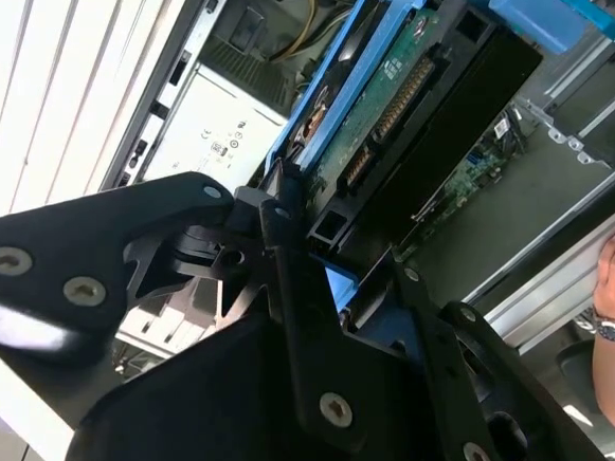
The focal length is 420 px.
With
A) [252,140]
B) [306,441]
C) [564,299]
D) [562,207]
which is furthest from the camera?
[564,299]

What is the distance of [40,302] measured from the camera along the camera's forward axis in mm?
62

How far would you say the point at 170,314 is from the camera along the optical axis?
25.94 inches

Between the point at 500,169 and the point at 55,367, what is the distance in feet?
1.635

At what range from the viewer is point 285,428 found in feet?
0.207

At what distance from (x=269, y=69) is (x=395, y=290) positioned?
334 millimetres

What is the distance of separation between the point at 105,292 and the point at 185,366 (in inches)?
0.73

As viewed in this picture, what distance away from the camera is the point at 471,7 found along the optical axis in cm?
9.8

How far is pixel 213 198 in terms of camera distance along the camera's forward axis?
10.7cm

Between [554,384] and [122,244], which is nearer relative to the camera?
[122,244]

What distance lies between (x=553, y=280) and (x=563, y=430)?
0.597 meters

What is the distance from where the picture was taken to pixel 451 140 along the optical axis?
0.360 ft

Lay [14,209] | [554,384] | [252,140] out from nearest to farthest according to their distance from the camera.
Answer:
[252,140], [14,209], [554,384]

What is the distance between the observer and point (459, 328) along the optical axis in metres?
0.113

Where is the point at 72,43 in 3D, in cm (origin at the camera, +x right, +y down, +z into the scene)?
(-25.2, -20.1, 44.0)

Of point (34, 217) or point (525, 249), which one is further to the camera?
point (525, 249)

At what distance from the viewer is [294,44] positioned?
1.308ft

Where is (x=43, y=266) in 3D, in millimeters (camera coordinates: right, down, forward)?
(-43, 6, 67)

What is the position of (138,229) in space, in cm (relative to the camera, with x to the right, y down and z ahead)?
(-3.5, 0.0, 8.5)

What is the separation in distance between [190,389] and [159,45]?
272 mm

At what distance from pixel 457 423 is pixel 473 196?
472mm

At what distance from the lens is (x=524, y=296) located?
24.56 inches

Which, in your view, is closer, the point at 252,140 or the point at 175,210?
the point at 175,210
